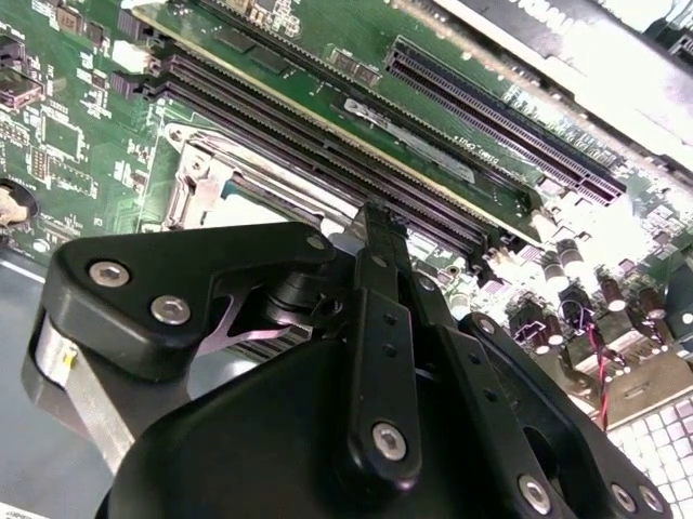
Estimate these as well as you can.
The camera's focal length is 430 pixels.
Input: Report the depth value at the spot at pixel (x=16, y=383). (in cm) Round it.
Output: 19 cm
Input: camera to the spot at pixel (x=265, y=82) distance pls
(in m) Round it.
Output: 0.12 m
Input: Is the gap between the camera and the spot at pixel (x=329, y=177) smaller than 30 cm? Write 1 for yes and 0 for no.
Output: 1
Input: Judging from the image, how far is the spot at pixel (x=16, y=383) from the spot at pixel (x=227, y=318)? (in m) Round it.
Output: 0.16 m
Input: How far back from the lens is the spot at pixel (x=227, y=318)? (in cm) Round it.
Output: 10 cm
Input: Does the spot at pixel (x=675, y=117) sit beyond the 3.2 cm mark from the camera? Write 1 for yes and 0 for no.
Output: 1
